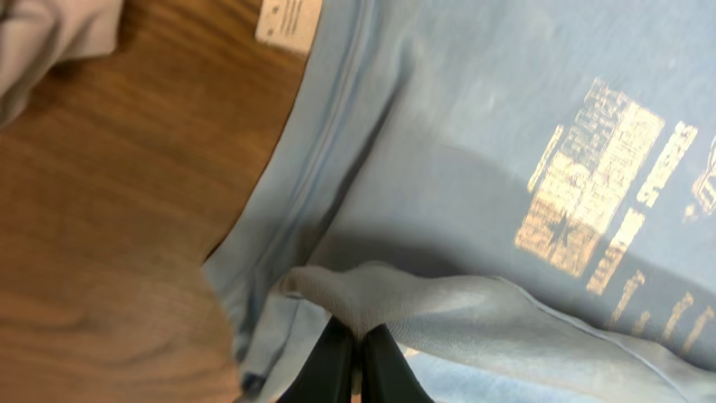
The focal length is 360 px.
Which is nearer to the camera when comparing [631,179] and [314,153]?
[314,153]

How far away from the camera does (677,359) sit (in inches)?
8.78

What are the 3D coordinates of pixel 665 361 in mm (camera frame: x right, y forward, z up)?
(185, 217, -96)

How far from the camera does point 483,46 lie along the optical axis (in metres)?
0.162

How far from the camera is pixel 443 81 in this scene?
16.3 cm

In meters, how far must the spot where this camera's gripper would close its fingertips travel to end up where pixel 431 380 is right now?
0.128

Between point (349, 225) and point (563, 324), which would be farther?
point (563, 324)

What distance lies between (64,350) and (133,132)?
10.9 centimetres

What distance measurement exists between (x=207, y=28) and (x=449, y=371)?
0.202m

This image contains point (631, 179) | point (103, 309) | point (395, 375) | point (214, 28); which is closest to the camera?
point (395, 375)

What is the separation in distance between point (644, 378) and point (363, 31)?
0.244 m

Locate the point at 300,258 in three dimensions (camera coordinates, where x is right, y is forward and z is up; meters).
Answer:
(-0.028, 0.174, -0.026)

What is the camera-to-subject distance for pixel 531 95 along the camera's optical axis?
0.562 ft

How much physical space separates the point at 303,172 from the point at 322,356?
0.347 feet

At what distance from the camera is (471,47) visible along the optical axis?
16.2 centimetres

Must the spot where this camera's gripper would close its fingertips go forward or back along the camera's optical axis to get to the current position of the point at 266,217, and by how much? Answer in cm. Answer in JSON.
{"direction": "forward", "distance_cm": 7.1}

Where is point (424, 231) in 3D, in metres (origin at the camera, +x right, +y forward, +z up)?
(0.032, 0.180, -0.014)

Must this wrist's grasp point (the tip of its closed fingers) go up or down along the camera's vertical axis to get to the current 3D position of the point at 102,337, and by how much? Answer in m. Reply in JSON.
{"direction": "down", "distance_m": 0.029}

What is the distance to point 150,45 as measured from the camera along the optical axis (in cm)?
14.2

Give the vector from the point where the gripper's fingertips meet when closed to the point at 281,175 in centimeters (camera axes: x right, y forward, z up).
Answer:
(-3.4, 6.7, 4.6)

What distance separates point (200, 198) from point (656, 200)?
235 mm

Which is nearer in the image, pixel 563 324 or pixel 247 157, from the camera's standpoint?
pixel 247 157

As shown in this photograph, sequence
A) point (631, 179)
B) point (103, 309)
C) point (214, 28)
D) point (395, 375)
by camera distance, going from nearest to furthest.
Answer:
point (395, 375), point (214, 28), point (103, 309), point (631, 179)

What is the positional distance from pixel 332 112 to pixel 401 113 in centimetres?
3.1

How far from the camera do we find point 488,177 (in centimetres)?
17.8

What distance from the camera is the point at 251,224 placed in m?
0.166

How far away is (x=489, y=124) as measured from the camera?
0.172 m
